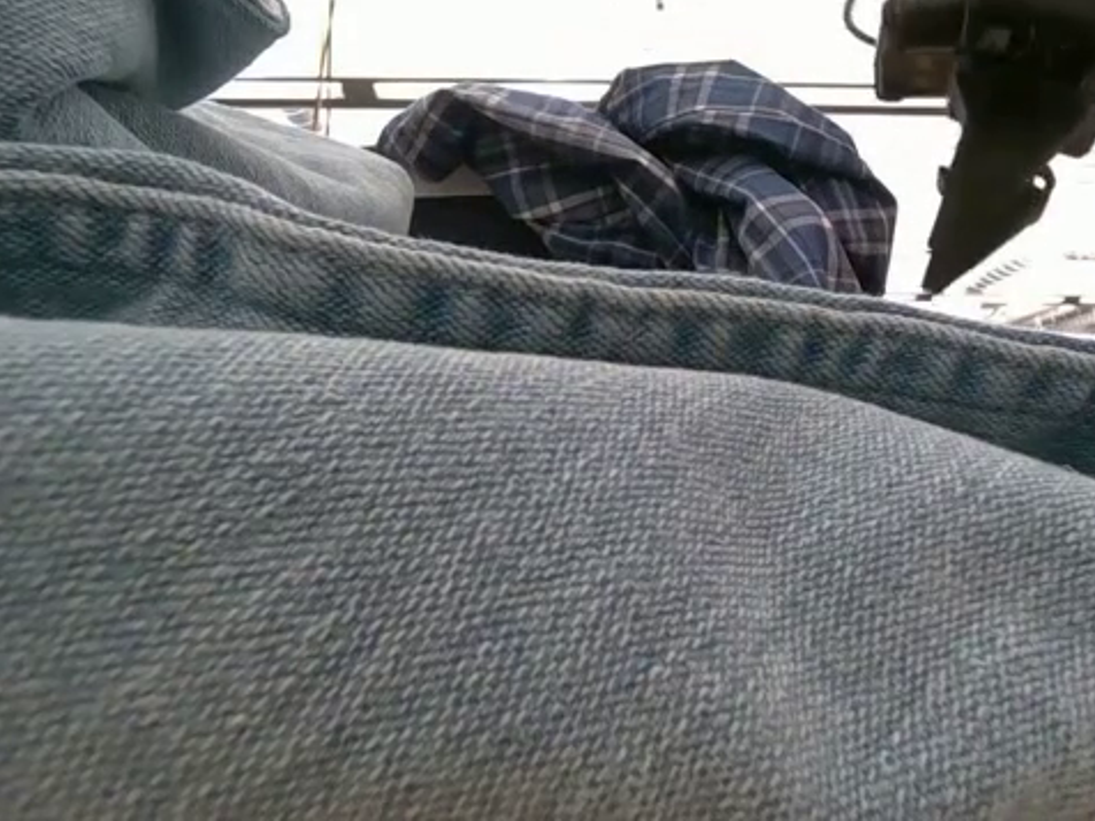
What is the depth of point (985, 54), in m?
0.355
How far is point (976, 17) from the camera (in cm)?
30.2
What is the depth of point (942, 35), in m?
0.367
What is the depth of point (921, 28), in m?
0.368
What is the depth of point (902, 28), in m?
0.373
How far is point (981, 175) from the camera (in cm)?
33.3
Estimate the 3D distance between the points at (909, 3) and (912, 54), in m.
0.027
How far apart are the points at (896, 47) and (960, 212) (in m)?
0.100
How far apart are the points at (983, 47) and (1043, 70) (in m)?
0.054
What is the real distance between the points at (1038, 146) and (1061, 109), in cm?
1.6
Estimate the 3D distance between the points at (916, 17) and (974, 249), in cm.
12.0
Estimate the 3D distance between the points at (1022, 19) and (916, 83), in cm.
11.5
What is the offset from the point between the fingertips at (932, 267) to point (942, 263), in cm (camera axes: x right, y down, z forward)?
1.7, -0.7, 2.7
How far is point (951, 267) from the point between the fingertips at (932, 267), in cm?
3.3
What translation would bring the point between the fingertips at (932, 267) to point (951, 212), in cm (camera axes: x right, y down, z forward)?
-0.8, -1.9, -3.5
